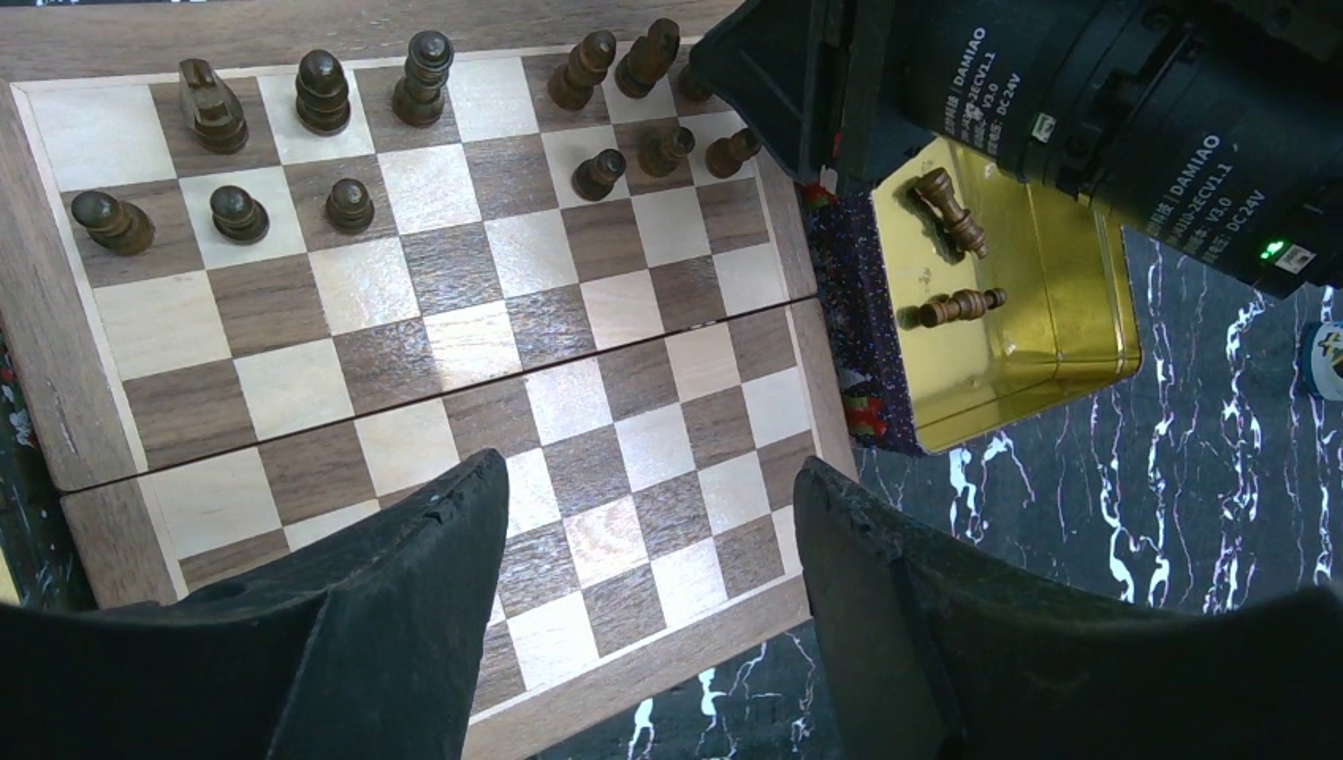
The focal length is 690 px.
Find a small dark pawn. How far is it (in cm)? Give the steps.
Position in the image: (114, 220)
Edges: (71, 202), (151, 242)
Size in pixels = sqrt((151 - 71)^2 + (242 - 202)^2) = 89 px
Real size: about 2.4 cm
Depth = focal length * real size / size in pixels = 690 * 2.4 / 89 = 18.6 cm
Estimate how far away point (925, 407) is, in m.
0.370
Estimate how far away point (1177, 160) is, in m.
0.148
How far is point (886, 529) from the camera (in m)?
0.098
